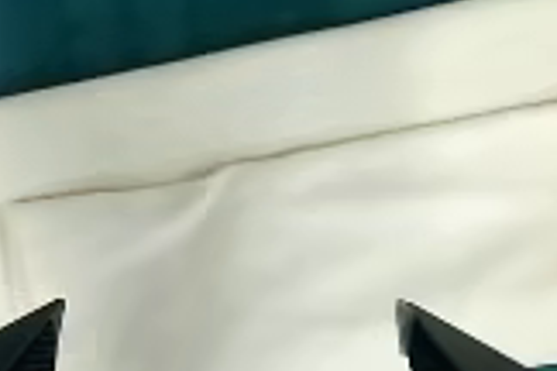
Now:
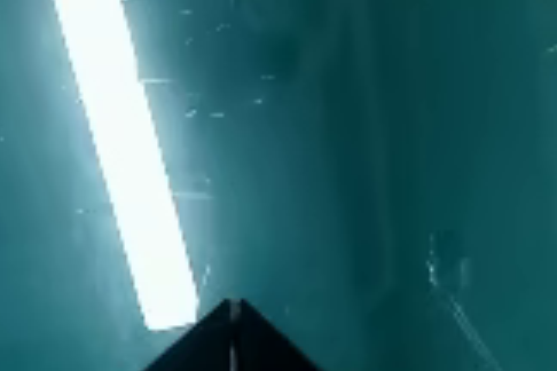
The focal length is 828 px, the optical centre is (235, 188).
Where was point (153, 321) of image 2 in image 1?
out of view
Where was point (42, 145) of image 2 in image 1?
out of view
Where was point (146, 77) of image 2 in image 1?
out of view
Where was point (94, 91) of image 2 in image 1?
out of view
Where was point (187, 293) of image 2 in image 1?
out of view
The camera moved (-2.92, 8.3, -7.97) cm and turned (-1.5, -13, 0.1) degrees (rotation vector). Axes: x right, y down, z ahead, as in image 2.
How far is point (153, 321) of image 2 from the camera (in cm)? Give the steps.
Match in image 1: out of view, so can't triangulate
Depth by eye ≈ 40.9 cm
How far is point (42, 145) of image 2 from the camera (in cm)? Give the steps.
Match in image 1: out of view, so can't triangulate
Depth by eye ≈ 38.6 cm
